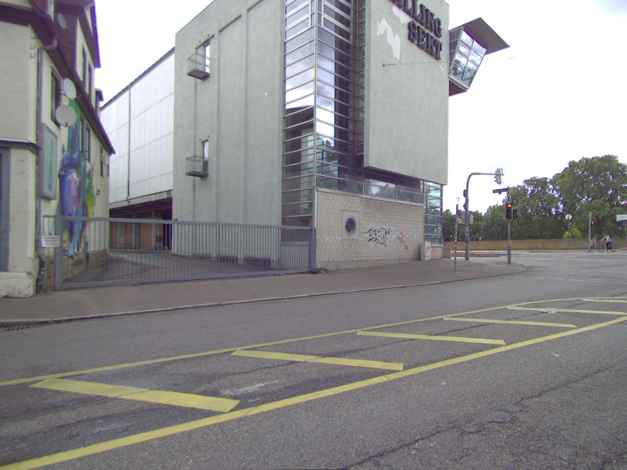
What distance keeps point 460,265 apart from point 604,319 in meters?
11.9

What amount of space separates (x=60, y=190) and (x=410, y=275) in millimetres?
12741

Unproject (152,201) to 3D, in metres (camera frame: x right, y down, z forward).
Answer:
(-16.12, -3.18, 38.85)

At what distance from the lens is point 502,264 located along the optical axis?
1873 cm

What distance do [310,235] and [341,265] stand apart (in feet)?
8.76

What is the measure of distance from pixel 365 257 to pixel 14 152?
15003mm

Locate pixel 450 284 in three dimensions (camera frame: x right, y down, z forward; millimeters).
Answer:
(4334, 1509, 12144)

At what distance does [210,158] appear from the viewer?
2414 centimetres

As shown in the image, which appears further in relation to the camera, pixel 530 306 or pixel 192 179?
pixel 192 179

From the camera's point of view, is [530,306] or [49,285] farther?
[49,285]

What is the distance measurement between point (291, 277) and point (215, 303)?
16.2 feet

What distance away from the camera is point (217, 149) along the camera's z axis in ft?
77.0

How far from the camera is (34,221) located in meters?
10.1

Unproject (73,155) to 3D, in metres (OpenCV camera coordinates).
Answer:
(-9.23, -2.93, 14.97)

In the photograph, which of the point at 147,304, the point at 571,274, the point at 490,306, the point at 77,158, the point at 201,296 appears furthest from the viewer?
the point at 77,158

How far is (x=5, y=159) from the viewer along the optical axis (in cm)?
938

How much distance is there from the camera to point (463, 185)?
2632cm

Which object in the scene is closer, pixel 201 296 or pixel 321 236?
pixel 201 296

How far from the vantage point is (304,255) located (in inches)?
700

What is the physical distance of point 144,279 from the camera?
12170mm

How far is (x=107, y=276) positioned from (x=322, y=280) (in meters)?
7.44

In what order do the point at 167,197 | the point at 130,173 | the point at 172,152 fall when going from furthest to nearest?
the point at 130,173 → the point at 167,197 → the point at 172,152

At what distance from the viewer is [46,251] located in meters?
11.3
